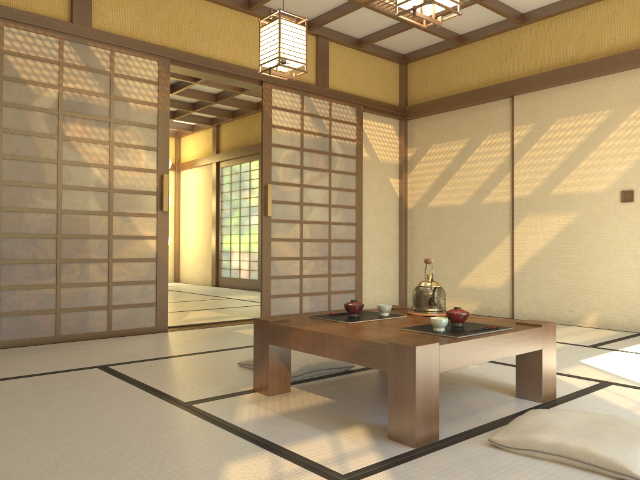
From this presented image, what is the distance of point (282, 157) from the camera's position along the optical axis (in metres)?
5.35

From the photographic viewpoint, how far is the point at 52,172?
4009 millimetres

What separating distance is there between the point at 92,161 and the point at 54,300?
3.51 ft

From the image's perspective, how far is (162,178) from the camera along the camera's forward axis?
14.9ft

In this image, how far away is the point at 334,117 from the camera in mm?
5802

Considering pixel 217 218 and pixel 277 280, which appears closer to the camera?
pixel 277 280

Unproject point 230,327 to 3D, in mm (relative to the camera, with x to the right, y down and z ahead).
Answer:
(-772, 756, 4806)

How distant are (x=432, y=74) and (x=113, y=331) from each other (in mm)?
4391

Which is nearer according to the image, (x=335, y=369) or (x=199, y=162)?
(x=335, y=369)

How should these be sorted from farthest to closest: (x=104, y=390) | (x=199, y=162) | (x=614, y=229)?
(x=199, y=162)
(x=614, y=229)
(x=104, y=390)

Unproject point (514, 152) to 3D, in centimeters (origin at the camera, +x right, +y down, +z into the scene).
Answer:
(195, -88, 554)

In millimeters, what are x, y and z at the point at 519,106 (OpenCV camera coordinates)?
(1981, -1328, 5515)

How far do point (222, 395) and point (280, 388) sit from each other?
271mm

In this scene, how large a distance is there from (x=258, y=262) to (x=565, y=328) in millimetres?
5188

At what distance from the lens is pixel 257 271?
900 centimetres

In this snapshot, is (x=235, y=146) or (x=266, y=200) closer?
(x=266, y=200)

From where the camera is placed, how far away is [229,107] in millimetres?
9262

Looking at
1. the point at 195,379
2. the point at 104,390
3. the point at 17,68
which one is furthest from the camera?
the point at 17,68

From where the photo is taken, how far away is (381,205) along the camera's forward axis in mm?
6398

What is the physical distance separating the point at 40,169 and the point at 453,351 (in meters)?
3.27

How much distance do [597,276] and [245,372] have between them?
3.44 meters

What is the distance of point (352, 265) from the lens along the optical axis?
5945 mm

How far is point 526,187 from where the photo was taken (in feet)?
17.8
